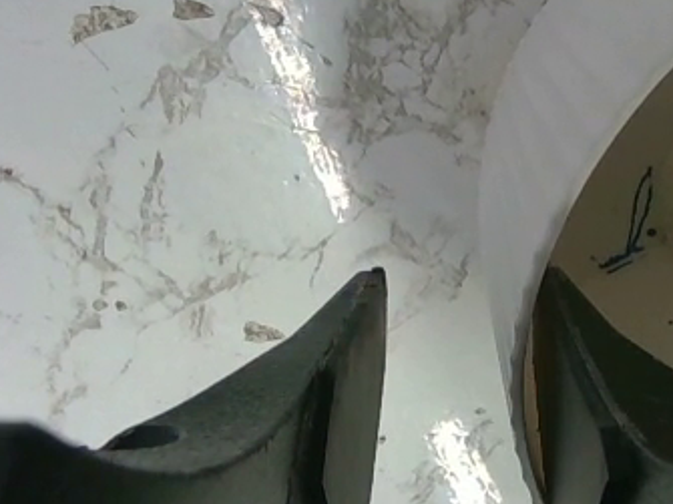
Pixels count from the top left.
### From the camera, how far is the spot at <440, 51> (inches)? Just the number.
7.4

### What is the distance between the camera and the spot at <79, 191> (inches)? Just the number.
8.3

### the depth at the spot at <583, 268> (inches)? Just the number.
7.2

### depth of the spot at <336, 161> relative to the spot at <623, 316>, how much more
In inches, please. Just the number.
1.3

